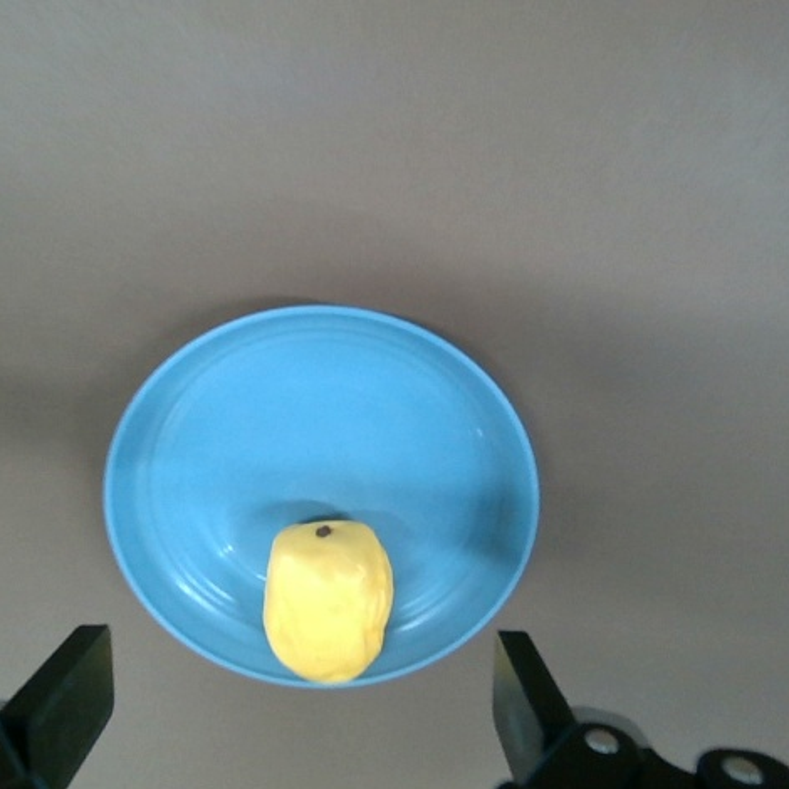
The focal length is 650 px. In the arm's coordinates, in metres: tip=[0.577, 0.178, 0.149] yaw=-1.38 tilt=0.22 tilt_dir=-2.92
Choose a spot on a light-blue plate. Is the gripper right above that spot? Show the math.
Light-blue plate: pixel (308, 412)
Going straight down, the gripper lands at: (322, 429)
Error right in the picture ≈ -0.008 m
Error up in the picture ≈ 0.009 m
Picture right, in the arm's axes = (cos(yaw), sin(yaw)) = (cos(-1.38), sin(-1.38)) = (0.190, -0.982)
Picture up, in the arm's axes = (-sin(yaw), cos(yaw)) = (0.982, 0.190)
Move = error right * picture right + error up * picture up = -0.008 * (0.190, -0.982) + 0.009 * (0.982, 0.190) = (0.007, 0.010) m
Target = tip + move = (0.577, 0.178) + (0.007, 0.010) = (0.584, 0.188) m
Length of the move = sqrt(0.007^2 + 0.010^2) = 0.012 m
Lined up (within 0.02 m)? 0.012 < 0.02, so yes
